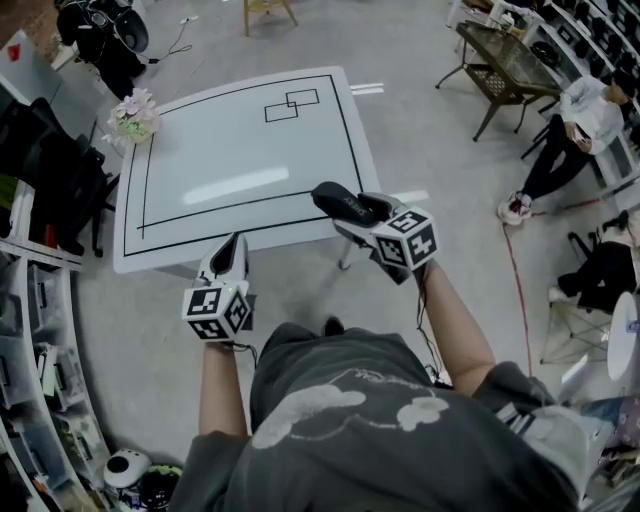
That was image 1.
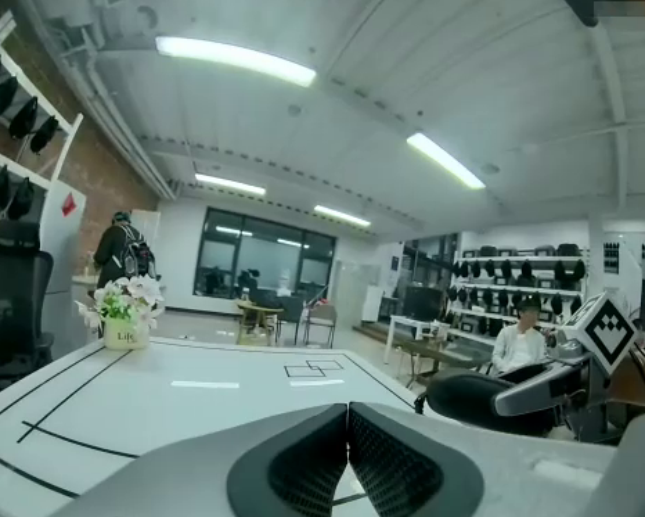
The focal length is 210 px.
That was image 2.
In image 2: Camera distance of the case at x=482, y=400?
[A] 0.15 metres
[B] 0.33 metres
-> A
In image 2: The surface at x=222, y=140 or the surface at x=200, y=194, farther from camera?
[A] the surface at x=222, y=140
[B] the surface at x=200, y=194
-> B
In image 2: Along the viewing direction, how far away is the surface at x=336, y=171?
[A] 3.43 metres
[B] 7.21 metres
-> A
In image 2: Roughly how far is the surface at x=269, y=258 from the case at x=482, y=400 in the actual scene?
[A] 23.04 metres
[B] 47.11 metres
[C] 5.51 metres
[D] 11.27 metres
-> C
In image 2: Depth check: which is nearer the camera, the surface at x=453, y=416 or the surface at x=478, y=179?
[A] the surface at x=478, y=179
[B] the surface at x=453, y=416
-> B
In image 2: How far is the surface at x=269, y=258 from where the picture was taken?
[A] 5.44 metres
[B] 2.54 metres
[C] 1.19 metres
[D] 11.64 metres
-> A
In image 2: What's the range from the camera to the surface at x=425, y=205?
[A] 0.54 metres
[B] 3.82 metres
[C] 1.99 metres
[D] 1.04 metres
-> B
